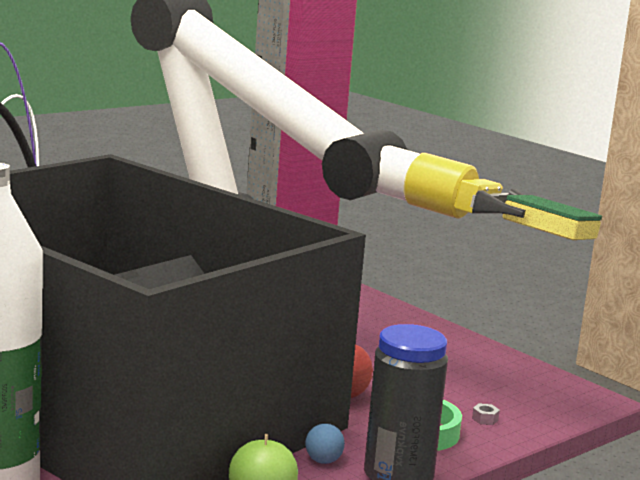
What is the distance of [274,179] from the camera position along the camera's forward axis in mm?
3671

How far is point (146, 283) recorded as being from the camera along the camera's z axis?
129.2cm

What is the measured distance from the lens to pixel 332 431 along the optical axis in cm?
125.2

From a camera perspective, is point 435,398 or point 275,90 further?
point 275,90

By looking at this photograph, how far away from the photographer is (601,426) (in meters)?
1.408

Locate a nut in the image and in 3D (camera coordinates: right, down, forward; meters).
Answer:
(485, 414), at (0.183, 0.193, 1.380)

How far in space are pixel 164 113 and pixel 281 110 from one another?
195.80 inches

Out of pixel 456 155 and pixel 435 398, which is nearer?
pixel 435 398

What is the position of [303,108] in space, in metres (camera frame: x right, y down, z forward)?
(-0.020, -0.161, 1.528)

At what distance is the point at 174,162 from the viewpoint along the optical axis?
5463mm

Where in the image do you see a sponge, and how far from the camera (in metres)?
(555, 217), 1.353 metres

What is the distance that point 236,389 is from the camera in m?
1.184

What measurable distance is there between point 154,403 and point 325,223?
0.305 m

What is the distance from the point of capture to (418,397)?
1.187 m

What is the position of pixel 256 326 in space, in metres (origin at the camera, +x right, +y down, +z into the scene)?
(-0.060, 0.082, 1.183)

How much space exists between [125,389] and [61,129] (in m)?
4.955

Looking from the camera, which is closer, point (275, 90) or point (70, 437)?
point (70, 437)

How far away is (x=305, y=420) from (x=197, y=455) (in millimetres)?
156

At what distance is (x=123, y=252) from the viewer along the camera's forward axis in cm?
152.3
